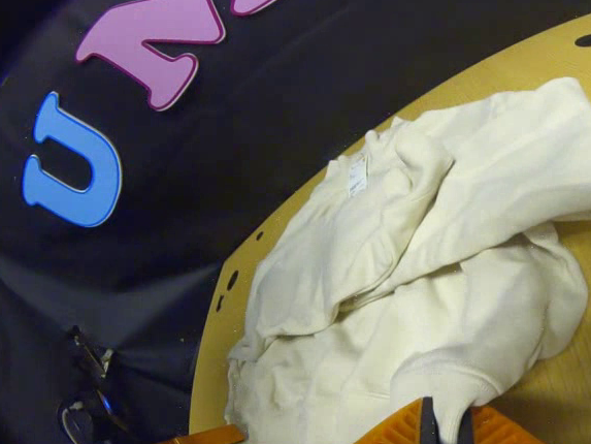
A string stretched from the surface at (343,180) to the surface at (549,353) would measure 0.450 m.
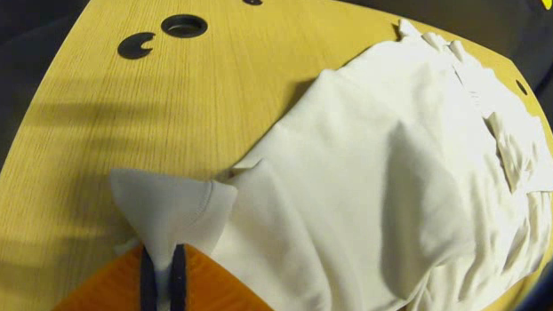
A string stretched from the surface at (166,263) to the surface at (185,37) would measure 0.265 m.
